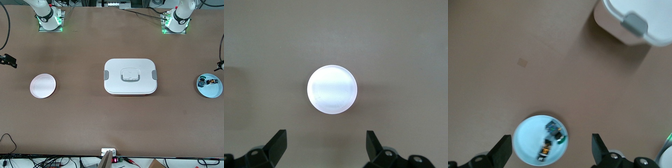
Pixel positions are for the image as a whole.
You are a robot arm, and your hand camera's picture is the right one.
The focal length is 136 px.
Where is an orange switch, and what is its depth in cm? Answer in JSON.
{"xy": [545, 150], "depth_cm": 45.4}
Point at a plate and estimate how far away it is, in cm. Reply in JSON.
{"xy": [526, 140], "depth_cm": 47.4}
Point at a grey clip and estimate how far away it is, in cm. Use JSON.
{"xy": [635, 23], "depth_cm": 32.3}
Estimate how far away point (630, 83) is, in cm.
49.9
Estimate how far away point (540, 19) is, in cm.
44.2
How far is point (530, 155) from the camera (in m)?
0.480
